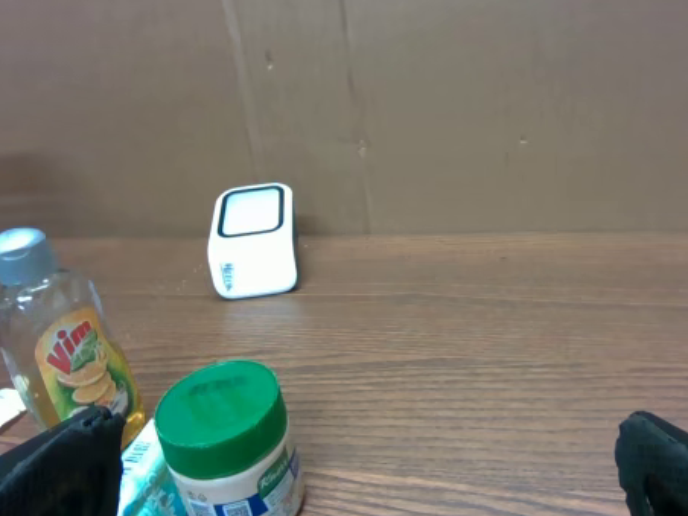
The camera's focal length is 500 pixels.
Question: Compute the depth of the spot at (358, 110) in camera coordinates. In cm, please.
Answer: 59.1

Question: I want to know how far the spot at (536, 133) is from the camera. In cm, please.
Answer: 54.6

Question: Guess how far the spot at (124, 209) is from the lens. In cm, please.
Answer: 76.1

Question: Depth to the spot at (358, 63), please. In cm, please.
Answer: 56.7

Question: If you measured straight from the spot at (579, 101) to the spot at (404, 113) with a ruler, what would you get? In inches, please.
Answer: 7.7

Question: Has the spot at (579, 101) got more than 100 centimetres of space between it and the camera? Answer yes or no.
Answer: No.

